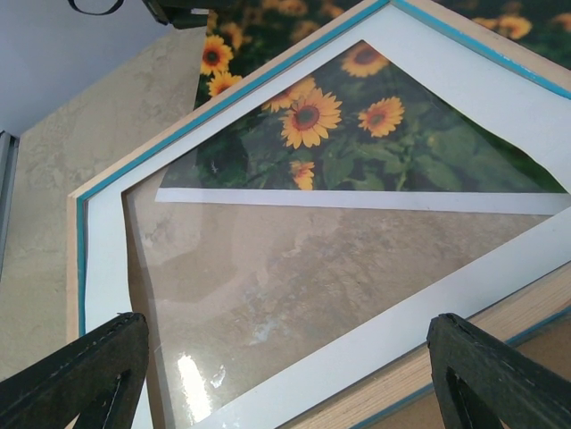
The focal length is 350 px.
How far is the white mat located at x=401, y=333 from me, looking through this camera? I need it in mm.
Measured from the camera, the white mat located at x=401, y=333 is 210 millimetres away.

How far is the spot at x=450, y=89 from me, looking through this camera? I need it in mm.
Measured from the camera, the spot at x=450, y=89 is 292 millimetres away.

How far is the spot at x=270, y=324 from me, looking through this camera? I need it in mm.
Measured from the camera, the spot at x=270, y=324 is 249 millimetres away.

